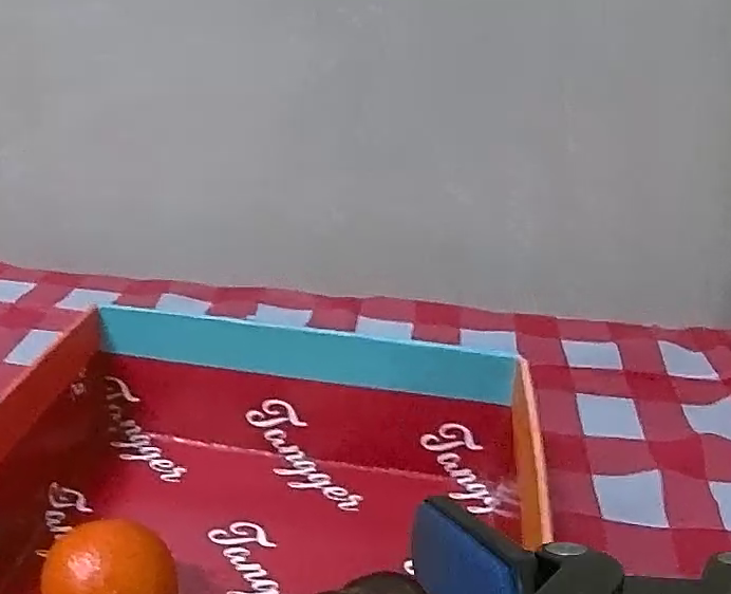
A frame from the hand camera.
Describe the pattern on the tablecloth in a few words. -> Red and white checks
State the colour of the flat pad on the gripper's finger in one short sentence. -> The pad on the gripper's finger is blue.
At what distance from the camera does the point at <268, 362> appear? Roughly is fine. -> 12 inches
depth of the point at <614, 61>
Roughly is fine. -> 17 inches
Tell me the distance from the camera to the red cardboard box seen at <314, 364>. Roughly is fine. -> 12 inches
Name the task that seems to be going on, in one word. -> Grasping
